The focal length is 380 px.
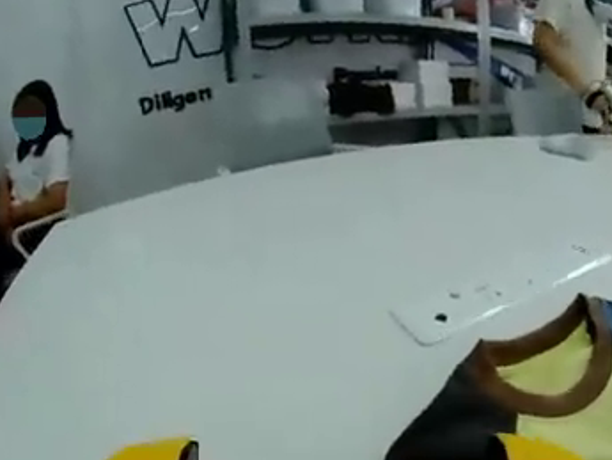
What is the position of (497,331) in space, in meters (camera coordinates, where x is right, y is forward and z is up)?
(0.148, 0.257, -0.076)

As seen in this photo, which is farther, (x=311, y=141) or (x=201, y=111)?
(x=201, y=111)

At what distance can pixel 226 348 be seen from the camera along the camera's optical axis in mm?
280

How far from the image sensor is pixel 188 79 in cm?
211.1

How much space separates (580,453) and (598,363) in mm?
86

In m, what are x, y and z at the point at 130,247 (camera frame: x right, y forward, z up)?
(-0.250, 0.495, -0.019)

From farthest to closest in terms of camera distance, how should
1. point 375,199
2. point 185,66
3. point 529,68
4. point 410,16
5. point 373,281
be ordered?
point 529,68
point 185,66
point 410,16
point 375,199
point 373,281

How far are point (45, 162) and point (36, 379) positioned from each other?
1450 millimetres

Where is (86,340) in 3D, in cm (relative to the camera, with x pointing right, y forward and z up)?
(-21.4, 30.6, -9.6)

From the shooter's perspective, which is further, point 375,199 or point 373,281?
point 375,199

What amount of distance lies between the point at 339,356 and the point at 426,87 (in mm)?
2198

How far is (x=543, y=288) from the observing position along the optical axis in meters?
0.30

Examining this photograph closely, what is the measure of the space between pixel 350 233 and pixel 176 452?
375mm

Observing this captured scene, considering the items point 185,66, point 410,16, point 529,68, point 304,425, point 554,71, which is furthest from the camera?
point 529,68

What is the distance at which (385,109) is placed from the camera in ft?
6.46

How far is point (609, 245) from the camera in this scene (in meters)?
0.35

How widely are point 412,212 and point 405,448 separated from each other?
36.5cm

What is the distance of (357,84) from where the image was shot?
1930mm

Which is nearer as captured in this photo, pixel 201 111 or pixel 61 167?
pixel 61 167

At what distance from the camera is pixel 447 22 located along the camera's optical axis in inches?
72.79

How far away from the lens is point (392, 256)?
0.38 m

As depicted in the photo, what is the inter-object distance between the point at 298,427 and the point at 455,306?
168mm

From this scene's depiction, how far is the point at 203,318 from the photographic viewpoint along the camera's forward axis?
32.0cm
